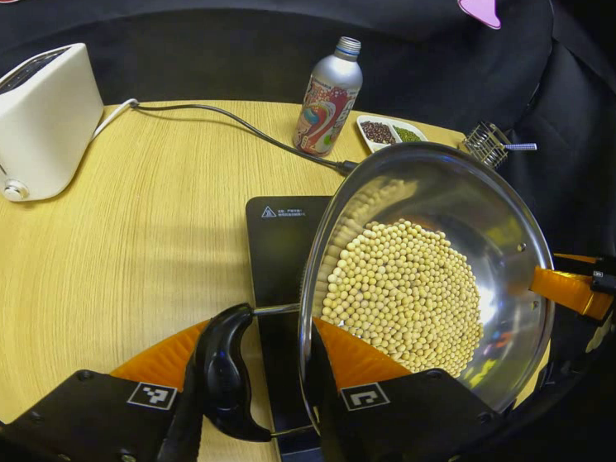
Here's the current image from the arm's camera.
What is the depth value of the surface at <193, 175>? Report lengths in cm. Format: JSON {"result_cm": 22.9}
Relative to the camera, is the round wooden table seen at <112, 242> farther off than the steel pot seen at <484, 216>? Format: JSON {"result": false}
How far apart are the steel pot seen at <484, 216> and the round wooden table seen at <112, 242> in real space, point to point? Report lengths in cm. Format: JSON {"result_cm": 33.6}
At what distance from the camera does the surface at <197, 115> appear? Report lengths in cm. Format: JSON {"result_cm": 27.9}
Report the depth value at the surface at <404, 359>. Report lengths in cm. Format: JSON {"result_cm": 16.6}
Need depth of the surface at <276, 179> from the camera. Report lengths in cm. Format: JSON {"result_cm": 25.1}
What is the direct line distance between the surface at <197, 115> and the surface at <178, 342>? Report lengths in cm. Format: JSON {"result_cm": 29.5}
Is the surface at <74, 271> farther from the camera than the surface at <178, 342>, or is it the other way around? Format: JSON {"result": "surface at <74, 271>"}
